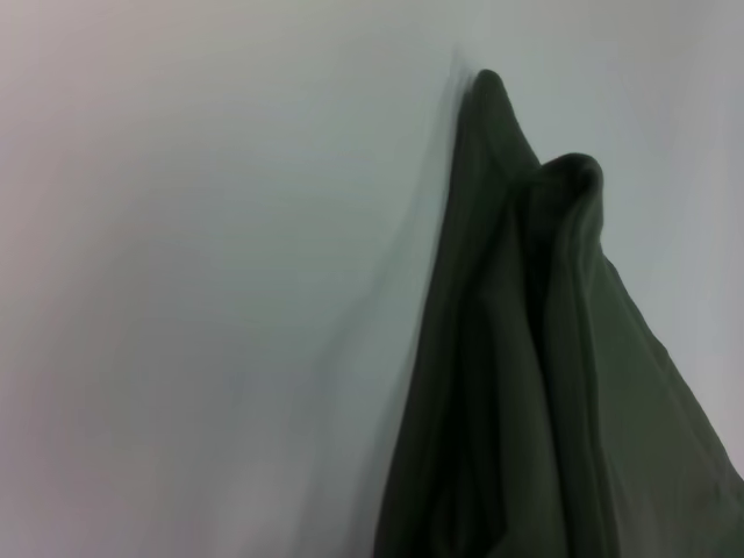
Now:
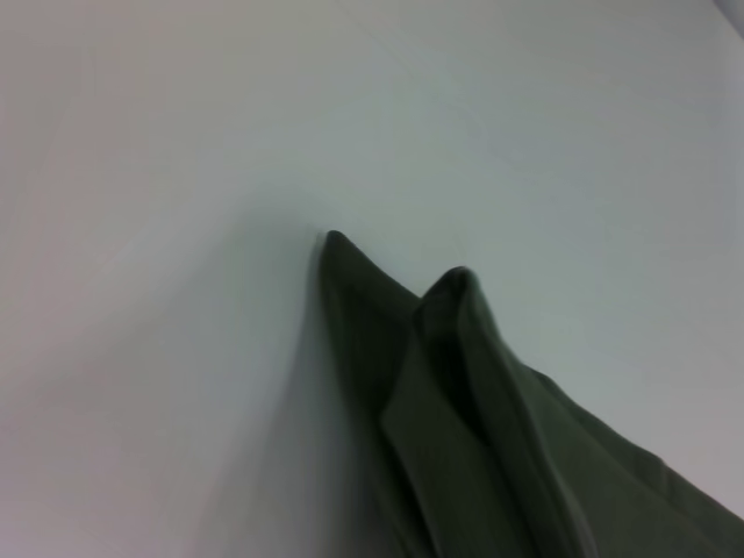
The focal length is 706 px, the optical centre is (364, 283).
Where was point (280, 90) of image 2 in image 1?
out of view
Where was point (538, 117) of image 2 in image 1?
out of view
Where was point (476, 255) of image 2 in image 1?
out of view
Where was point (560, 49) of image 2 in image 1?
out of view
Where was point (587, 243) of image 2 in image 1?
out of view
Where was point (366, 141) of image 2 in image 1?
out of view
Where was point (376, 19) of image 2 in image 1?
out of view
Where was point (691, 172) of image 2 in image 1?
out of view
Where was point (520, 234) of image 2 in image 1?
out of view
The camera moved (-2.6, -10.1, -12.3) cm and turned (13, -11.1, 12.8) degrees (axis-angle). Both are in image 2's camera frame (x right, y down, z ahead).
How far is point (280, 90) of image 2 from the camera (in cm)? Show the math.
Match in image 1: out of view, so can't triangulate
Depth ≈ 31.9 cm
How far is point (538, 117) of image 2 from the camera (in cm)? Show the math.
Match in image 1: out of view, so can't triangulate
Depth ≈ 46.8 cm
